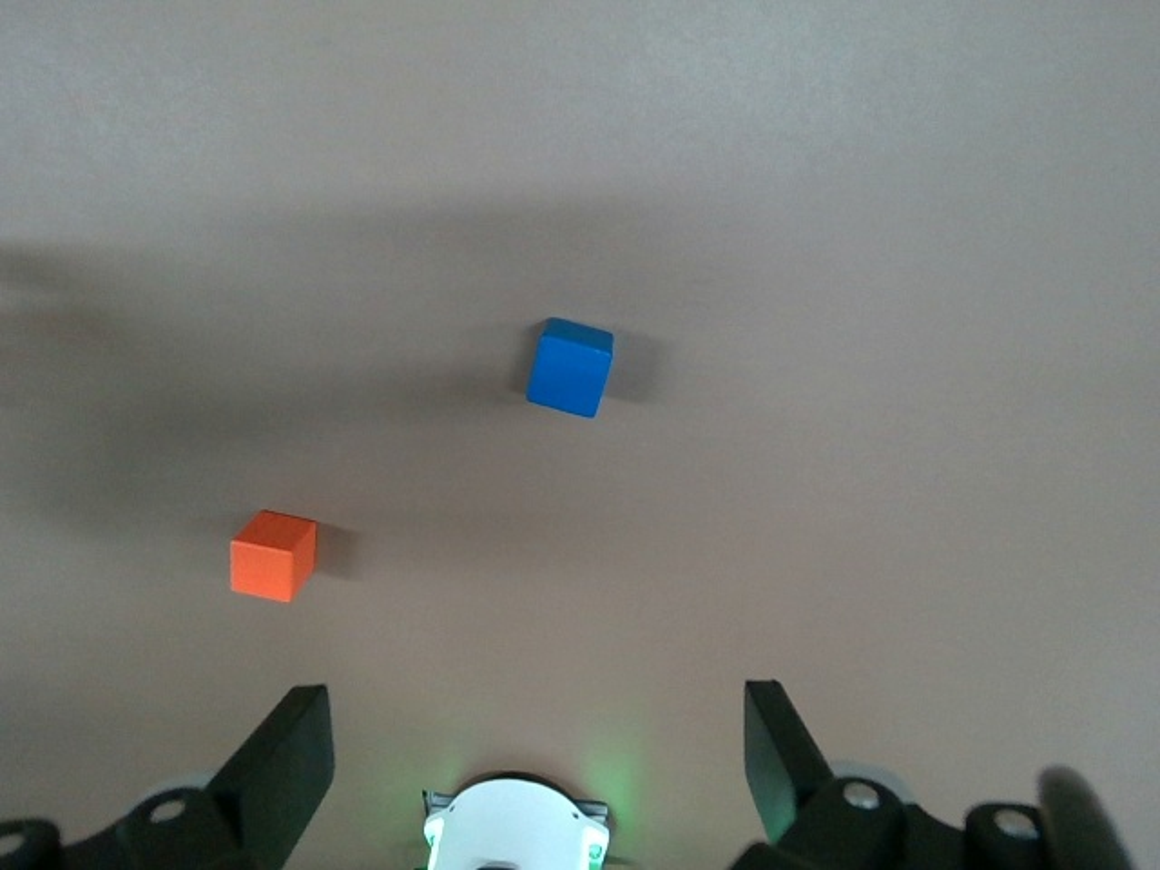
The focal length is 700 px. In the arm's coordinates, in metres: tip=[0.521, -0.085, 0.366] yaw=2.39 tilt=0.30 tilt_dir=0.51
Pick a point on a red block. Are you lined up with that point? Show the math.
Red block: pixel (276, 548)
Where the gripper would land: (611, 320)
Error right in the image: about -0.260 m
Error up in the image: about -0.171 m
Image right, in the arm's axes = (cos(yaw), sin(yaw)) = (cos(2.39), sin(2.39)) = (-0.731, 0.683)
Image up, in the arm's axes = (-sin(yaw), cos(yaw)) = (-0.683, -0.731)
Move = error right * image right + error up * image up = -0.260 * (-0.731, 0.683) + (-0.171) * (-0.683, -0.731) = (0.307, -0.053) m
Target = tip + move = (0.521, -0.085) + (0.307, -0.053) = (0.828, -0.138) m
Distance to move = sqrt(0.307^2 + (-0.053)^2) = 0.312 m
Lined up (within 0.02 m)? 0.312 >= 0.02, so no
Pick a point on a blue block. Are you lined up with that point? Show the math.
Blue block: pixel (573, 354)
Where the gripper would land: (611, 320)
Error right in the image: about -0.023 m
Error up in the image: about -0.012 m
Image right, in the arm's axes = (cos(yaw), sin(yaw)) = (cos(2.39), sin(2.39)) = (-0.731, 0.683)
Image up, in the arm's axes = (-sin(yaw), cos(yaw)) = (-0.683, -0.731)
Move = error right * image right + error up * image up = -0.023 * (-0.731, 0.683) + (-0.012) * (-0.683, -0.731) = (0.025, -0.007) m
Target = tip + move = (0.521, -0.085) + (0.025, -0.007) = (0.546, -0.092) m
Distance to move = sqrt(0.025^2 + (-0.007)^2) = 0.026 m
Lined up (within 0.02 m)? 0.026 >= 0.02, so no
